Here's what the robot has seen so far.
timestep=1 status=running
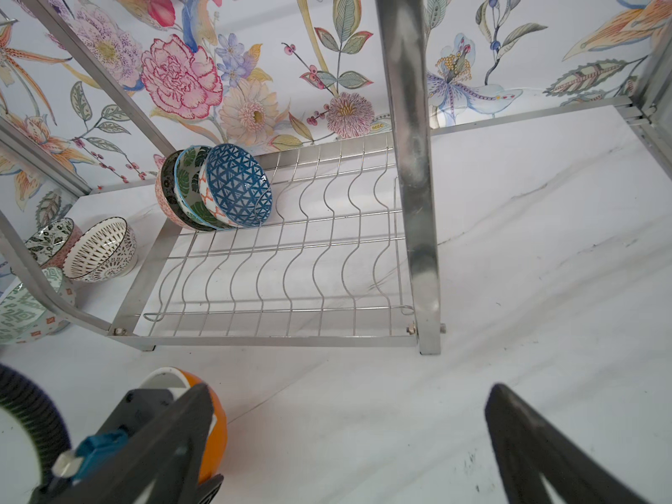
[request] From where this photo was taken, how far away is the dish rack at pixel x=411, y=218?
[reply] 17.4 cm.
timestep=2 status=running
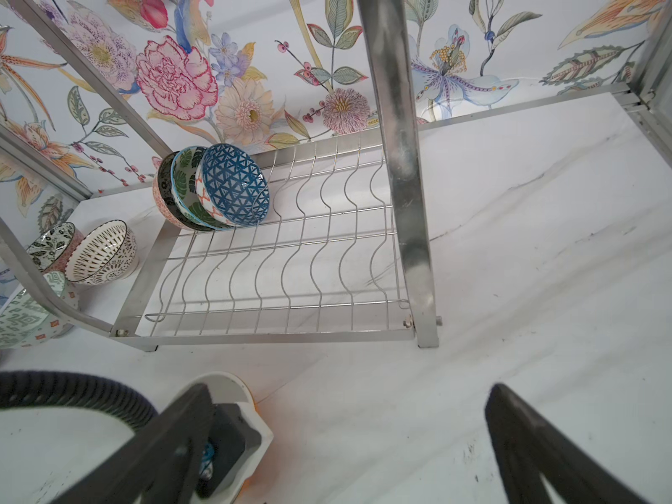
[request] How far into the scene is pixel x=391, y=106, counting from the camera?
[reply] 14.6 cm.
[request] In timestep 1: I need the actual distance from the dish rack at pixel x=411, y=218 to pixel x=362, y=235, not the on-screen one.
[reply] 22.7 cm.
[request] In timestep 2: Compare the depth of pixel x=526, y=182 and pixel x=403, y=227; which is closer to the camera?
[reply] Pixel x=403, y=227.
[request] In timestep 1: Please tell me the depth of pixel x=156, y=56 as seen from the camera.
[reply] 48.0 cm.
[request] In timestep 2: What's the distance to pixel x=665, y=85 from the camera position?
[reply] 37.7 cm.
